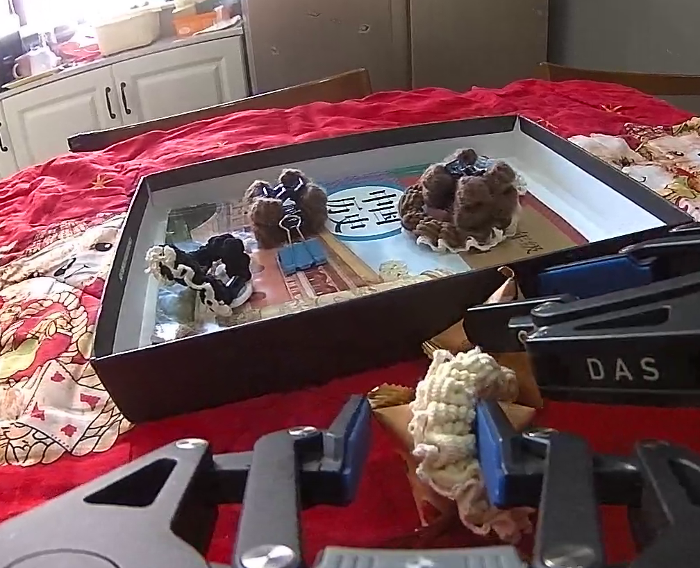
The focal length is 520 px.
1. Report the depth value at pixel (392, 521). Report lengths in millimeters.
about 172 mm
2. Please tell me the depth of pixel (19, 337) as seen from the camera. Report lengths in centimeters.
about 28.3 cm
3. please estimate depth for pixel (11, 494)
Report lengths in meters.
about 0.187 m
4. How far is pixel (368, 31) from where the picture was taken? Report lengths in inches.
about 52.1 in
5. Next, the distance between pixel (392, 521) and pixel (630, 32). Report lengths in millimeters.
about 1464 mm
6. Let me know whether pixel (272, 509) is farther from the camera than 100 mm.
nope
